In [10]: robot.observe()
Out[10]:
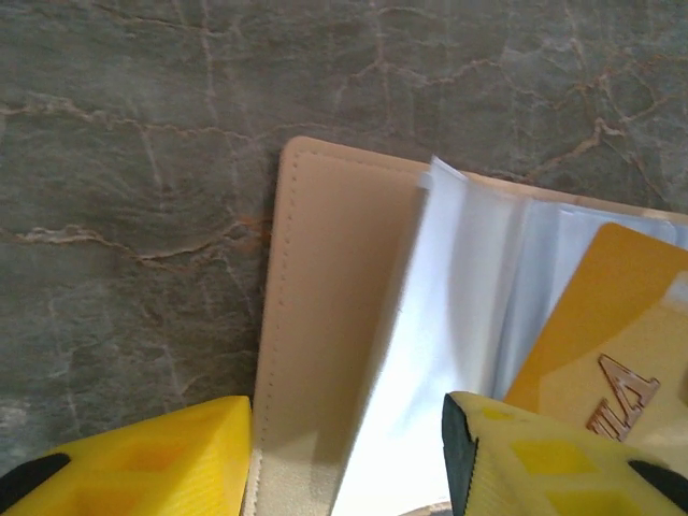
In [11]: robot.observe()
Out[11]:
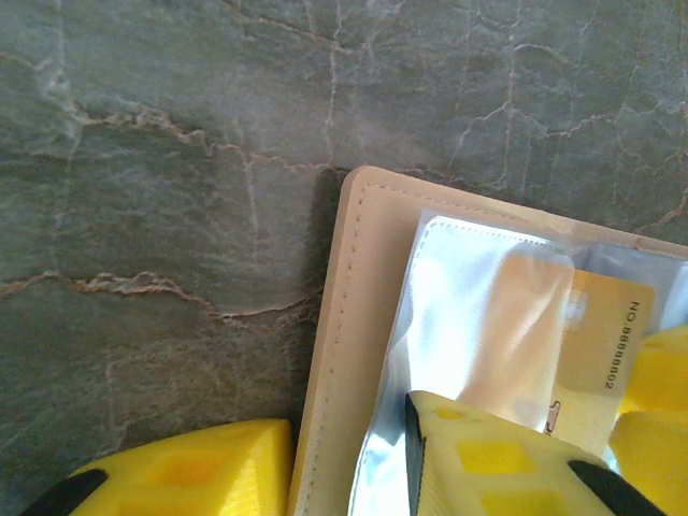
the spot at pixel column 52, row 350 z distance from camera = 68 millimetres
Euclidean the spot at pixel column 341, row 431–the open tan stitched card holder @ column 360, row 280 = 33 millimetres
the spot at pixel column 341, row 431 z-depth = 89 millimetres
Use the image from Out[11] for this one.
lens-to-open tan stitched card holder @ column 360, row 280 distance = 85 millimetres
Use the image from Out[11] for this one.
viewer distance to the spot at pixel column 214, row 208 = 75 millimetres
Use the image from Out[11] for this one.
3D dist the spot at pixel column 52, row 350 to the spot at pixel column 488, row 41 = 105 millimetres
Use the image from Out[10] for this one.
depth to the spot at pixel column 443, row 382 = 123 millimetres
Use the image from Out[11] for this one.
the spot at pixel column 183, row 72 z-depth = 69 millimetres
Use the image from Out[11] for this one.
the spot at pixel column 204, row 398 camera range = 80 millimetres
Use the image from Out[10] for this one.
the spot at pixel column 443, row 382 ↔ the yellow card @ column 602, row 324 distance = 47 millimetres
